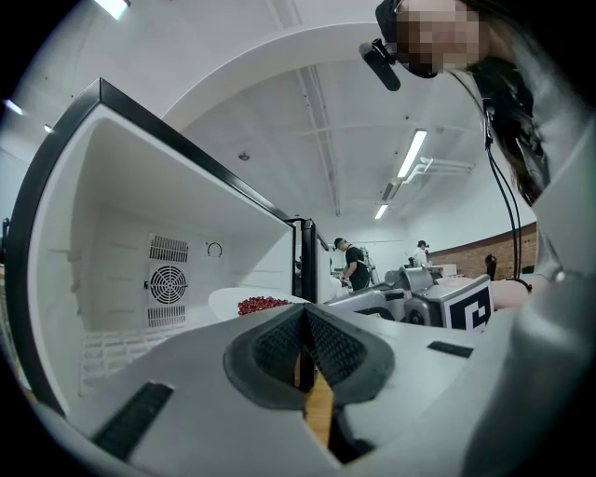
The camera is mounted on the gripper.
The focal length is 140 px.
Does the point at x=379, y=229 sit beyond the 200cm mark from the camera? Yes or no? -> Yes
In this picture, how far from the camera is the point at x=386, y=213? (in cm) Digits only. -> 442.6
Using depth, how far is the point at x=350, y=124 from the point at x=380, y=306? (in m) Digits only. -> 2.580
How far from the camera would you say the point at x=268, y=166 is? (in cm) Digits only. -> 288.1
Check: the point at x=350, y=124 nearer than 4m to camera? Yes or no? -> Yes
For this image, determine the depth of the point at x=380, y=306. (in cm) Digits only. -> 14.0
